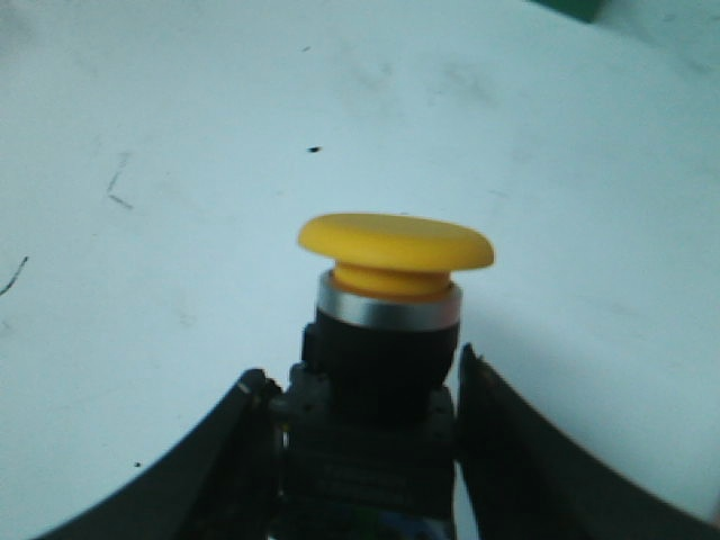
Given the point at [593, 34] and the point at [376, 332], the farther one from the lens is the point at [593, 34].
The estimated distance from the point at [393, 37] to the point at [374, 439] is 25 centimetres.
From the lens, the point at [163, 41] is about 32 centimetres away.
Of the point at [393, 37] and the point at [136, 501], the one sitting further away is the point at [393, 37].
The distance from the camera to the point at [374, 439] is 10 centimetres.
